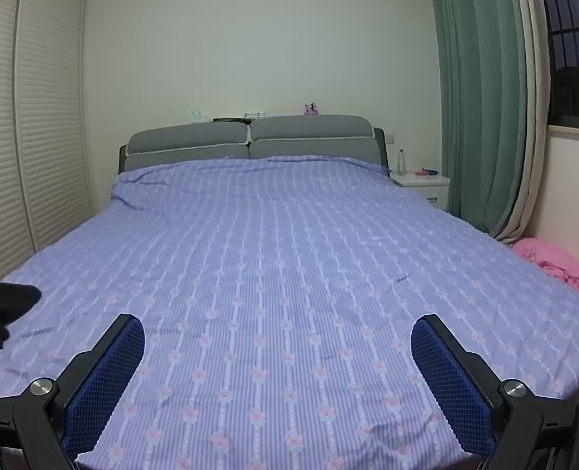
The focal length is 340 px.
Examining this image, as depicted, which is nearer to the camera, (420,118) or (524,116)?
(524,116)

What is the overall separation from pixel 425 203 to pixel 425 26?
1801mm

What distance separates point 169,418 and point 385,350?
37.5 cm

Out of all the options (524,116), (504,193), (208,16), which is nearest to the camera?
(524,116)

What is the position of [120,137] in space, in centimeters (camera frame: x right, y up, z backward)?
(-131.0, 74.8, -227.9)

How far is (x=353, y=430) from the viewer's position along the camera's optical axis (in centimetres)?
40.4

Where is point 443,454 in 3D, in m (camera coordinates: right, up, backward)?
(0.220, -0.311, -0.359)

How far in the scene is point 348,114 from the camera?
2394 millimetres

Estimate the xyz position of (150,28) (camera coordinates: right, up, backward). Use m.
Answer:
(-1.063, 1.591, -2.058)

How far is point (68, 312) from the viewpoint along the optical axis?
63.8 centimetres

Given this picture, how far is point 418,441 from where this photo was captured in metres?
0.38

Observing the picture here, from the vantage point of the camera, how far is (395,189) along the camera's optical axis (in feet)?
5.63

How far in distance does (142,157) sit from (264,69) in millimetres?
1088

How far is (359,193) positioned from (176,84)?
1621 millimetres

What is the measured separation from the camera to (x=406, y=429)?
0.40 m

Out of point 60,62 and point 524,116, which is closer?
point 524,116

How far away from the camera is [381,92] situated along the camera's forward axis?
2354 millimetres

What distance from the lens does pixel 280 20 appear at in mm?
2141

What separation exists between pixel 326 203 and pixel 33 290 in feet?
3.81

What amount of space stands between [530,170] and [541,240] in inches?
15.55

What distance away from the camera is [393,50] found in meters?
2.25

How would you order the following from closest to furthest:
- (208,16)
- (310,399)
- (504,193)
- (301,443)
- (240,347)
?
(301,443) → (310,399) → (240,347) → (504,193) → (208,16)

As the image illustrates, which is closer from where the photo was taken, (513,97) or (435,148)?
(513,97)
